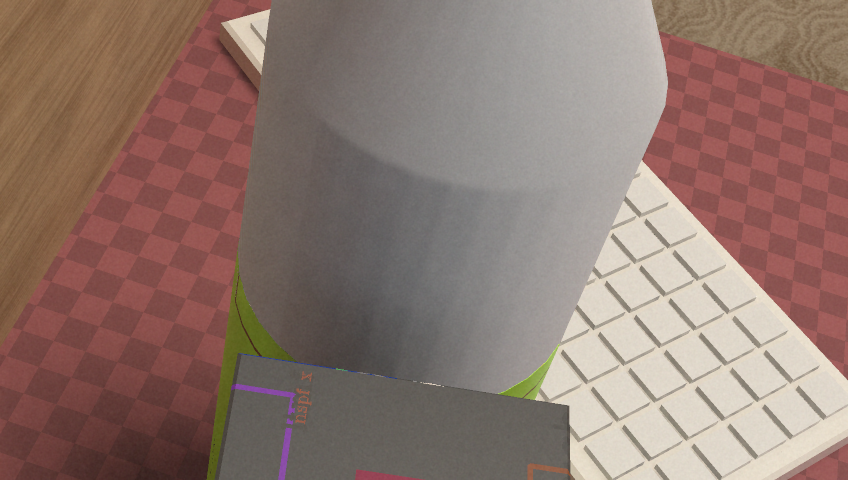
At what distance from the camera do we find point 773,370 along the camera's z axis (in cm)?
53.5

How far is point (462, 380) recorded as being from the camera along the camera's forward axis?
0.32 metres

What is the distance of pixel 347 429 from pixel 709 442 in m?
0.27

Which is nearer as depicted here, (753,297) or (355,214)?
(355,214)

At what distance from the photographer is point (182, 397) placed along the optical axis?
496 mm

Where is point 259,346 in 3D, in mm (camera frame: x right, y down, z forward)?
(-41, 26, 337)

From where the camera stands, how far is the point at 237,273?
1.127 feet

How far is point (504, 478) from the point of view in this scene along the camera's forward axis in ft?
0.88

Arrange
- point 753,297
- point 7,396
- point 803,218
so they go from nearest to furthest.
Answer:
point 7,396 < point 753,297 < point 803,218

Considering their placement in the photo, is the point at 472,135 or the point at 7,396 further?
the point at 7,396

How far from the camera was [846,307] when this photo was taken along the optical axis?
58.8 centimetres

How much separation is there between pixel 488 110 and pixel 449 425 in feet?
0.21

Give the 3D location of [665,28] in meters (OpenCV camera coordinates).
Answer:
(0.174, -0.152, 0.980)

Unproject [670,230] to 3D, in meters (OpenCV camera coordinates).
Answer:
(0.104, -0.004, 0.574)

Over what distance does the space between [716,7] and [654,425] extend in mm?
520

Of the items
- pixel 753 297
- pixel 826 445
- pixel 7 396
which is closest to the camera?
pixel 7 396

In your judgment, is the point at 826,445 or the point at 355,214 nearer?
the point at 355,214

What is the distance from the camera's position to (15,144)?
1.450 ft

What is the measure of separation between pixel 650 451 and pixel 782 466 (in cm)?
5.3

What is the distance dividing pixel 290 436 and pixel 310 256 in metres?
0.05

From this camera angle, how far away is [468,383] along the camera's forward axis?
32.1 centimetres

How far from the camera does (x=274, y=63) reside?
282mm

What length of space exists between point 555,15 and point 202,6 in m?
0.39
